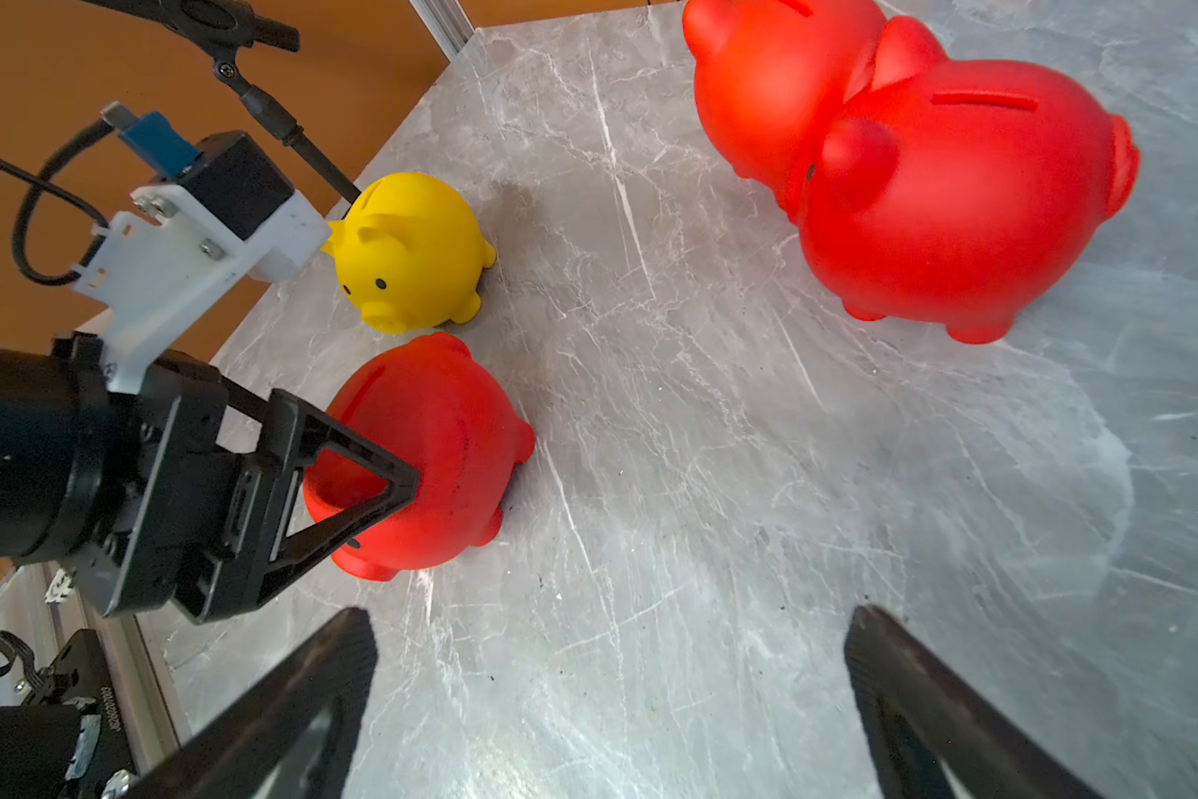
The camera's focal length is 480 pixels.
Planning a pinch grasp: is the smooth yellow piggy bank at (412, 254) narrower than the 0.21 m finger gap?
yes
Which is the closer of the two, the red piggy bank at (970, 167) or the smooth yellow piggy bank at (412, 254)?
the red piggy bank
